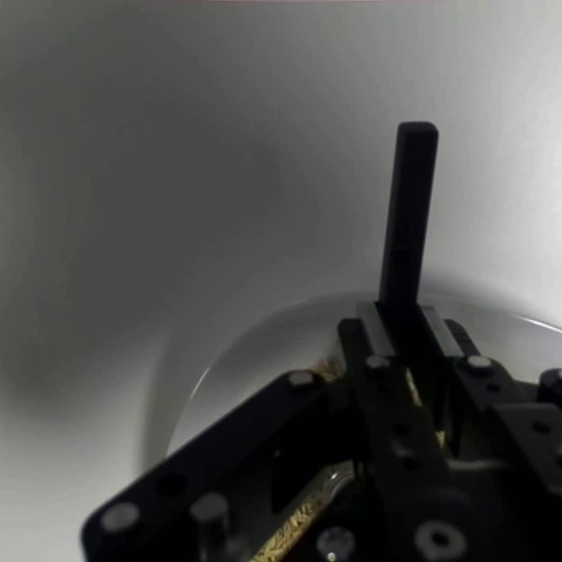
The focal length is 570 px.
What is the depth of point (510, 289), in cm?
24.1
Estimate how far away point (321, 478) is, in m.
0.123
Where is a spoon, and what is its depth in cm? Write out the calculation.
Position in the image: (409, 211)
Edges: (396, 320), (419, 122)
Apparent size = √((419 - 396)² + (320 - 122)²) = 199 px
True size ≈ 5.5 cm
Depth = focal length × true size / apparent size = 570 × 5.5 / 199 = 15.8 cm
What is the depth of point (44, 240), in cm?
24.6
